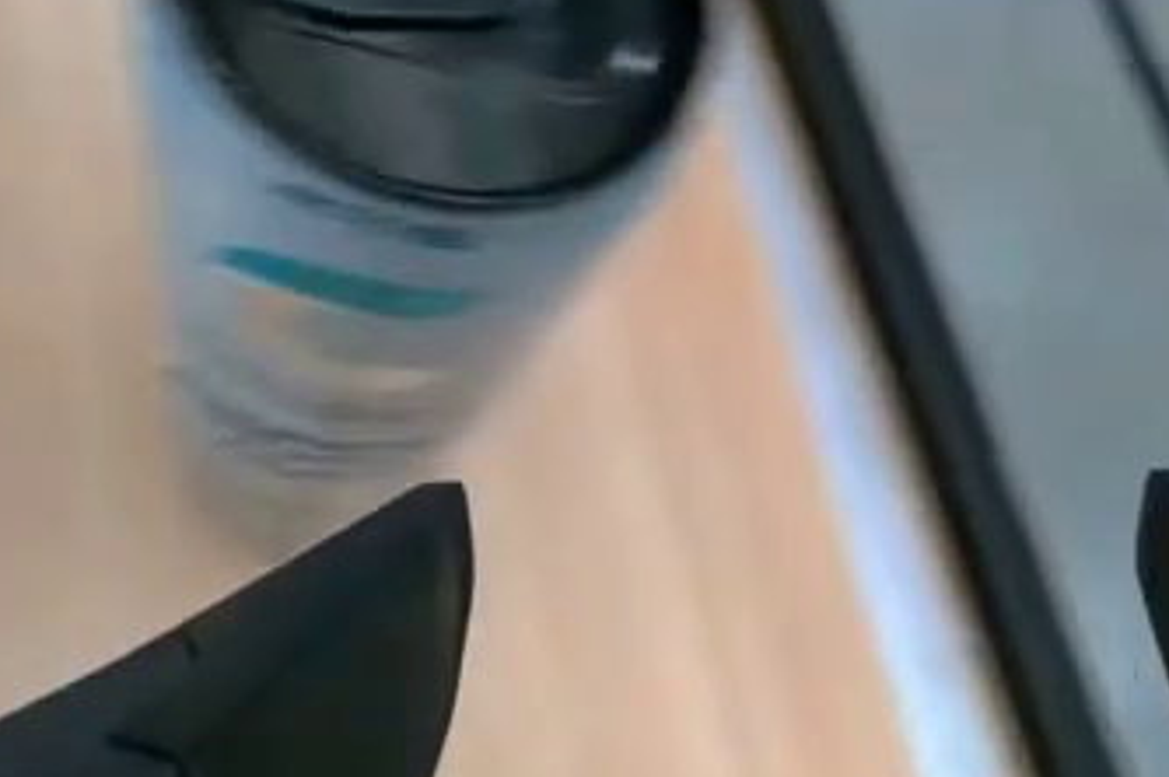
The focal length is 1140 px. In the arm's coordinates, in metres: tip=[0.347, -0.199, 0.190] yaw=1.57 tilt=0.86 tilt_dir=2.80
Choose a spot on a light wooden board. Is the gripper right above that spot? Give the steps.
Light wooden board: at (614, 642)
Going straight down, the gripper lands at: (474, 721)
Gap right in the picture ≈ 0.029 m
Gap up in the picture ≈ 0.018 m
Picture right, in the arm's axes = (cos(yaw), sin(yaw)) = (cos(1.57), sin(1.57)) = (0.001, 1.000)
Picture up, in the arm's axes = (-sin(yaw), cos(yaw)) = (-1.000, 0.001)
Move = gap right * picture right + gap up * picture up = 0.029 * (0.001, 1.000) + 0.018 * (-1.000, 0.001) = (-0.018, 0.029) m
New position = tip + move = (0.347, -0.199) + (-0.018, 0.029) = (0.329, -0.170) m
Distance to move = sqrt((-0.018)^2 + 0.029^2) = 0.034 m
Lined up (within 0.02 m)? 0.034 >= 0.02, so no
